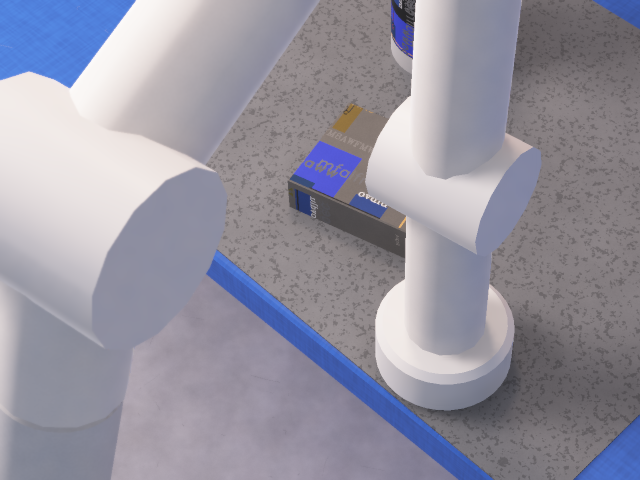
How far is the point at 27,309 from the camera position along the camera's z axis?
0.441 m

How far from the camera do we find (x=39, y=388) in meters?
0.459

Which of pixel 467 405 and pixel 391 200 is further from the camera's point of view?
pixel 467 405

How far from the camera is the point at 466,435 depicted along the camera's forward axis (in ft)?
2.745

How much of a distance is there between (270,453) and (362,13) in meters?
0.630

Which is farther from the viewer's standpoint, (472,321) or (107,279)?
(472,321)

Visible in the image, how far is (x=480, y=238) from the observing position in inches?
28.27

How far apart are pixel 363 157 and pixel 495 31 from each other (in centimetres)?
29.3

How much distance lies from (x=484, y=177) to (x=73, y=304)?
12.86 inches

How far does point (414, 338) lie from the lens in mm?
830

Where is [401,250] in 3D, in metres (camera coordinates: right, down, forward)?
(0.049, 0.006, 0.908)

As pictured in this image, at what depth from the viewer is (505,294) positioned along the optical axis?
89.4cm

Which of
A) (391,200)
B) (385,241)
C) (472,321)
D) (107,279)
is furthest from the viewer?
(385,241)

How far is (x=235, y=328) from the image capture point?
1.639 meters

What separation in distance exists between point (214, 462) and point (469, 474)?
735 mm

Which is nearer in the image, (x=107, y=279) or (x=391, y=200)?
(x=107, y=279)

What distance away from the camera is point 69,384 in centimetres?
45.8

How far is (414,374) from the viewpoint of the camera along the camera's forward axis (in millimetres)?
824

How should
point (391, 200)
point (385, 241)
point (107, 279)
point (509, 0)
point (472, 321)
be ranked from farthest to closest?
point (385, 241)
point (472, 321)
point (391, 200)
point (509, 0)
point (107, 279)

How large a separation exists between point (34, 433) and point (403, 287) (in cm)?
40.9

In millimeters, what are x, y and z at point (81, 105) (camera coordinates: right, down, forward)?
(-68, -39, 433)

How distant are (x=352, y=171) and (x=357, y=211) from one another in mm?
31

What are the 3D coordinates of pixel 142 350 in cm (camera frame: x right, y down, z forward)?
(-19.1, 11.9, 162.6)
